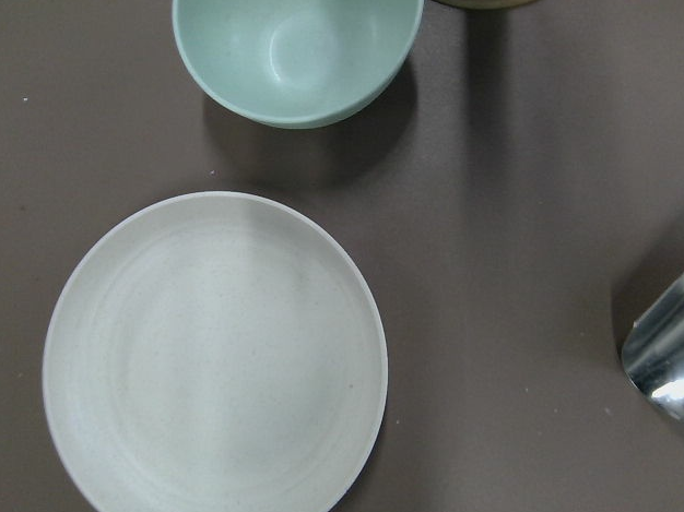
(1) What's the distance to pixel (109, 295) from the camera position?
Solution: 0.309m
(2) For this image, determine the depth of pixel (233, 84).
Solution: 0.291m
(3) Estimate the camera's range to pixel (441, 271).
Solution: 0.298m
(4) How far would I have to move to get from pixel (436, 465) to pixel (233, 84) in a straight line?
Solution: 0.247m
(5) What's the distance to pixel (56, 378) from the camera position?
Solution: 0.299m
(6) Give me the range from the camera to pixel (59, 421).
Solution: 0.296m
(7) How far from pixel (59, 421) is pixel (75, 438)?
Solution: 0.014m
